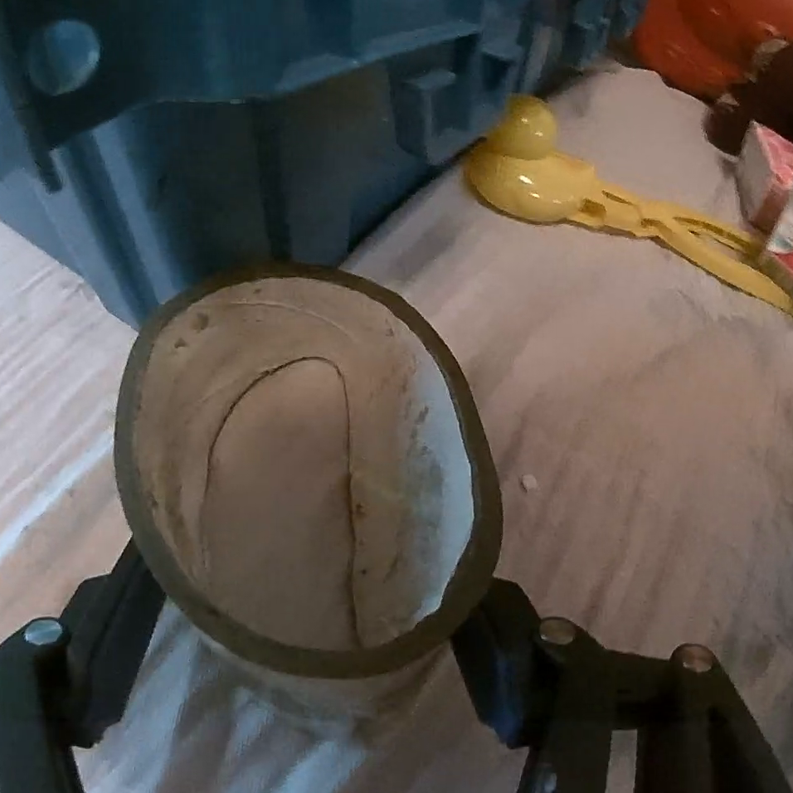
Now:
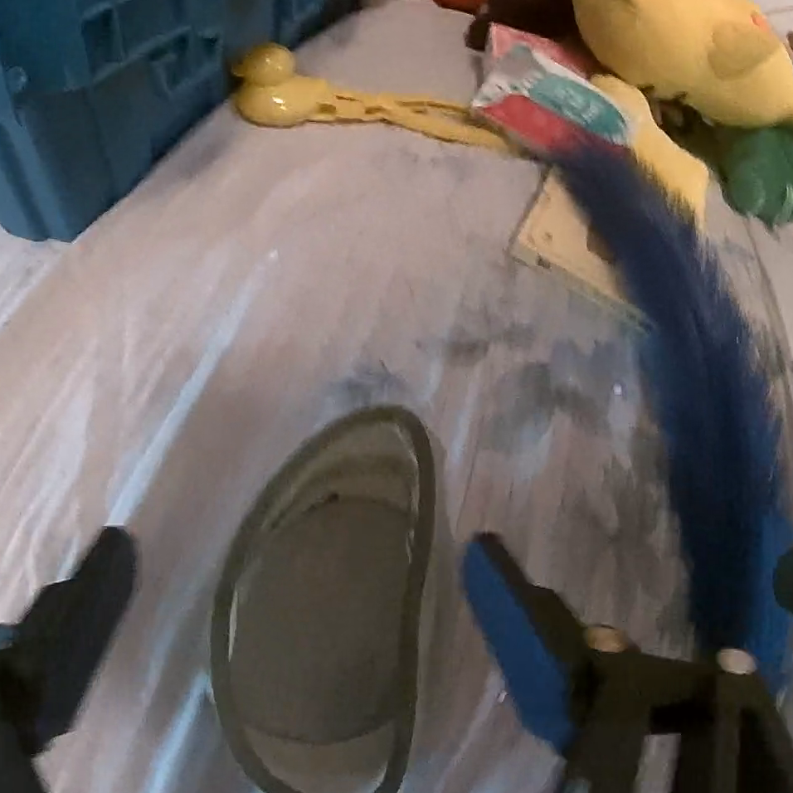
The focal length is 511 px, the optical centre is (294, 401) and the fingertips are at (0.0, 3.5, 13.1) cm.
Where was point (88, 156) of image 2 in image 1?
[247, 214]
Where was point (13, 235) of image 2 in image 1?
[116, 318]
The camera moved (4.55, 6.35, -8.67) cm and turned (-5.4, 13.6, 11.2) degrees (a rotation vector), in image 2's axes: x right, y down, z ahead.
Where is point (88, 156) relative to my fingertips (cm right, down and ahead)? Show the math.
In image 1: (247, 214)
Lens distortion: too large to triangulate
Depth: about 20.6 cm
Right of the camera: about -9.7 cm
Down from the camera: about -11.5 cm
Offset = (right, down, depth) - fingertips = (-9.7, -11.5, 20.6) - (0.0, 3.5, 13.1) = (-9.7, -15.0, 7.5) cm
Would closing now pinch that exact spot? no
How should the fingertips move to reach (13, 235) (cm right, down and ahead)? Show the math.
In image 1: (116, 318)
Lens distortion: too large to triangulate
Depth: about 24.5 cm
Right of the camera: about -15.8 cm
Down from the camera: about -9.4 cm
Offset = (right, down, depth) - fingertips = (-15.8, -9.4, 24.5) - (0.0, 3.5, 13.1) = (-15.8, -12.9, 11.4) cm
Would closing now pinch that exact spot? no
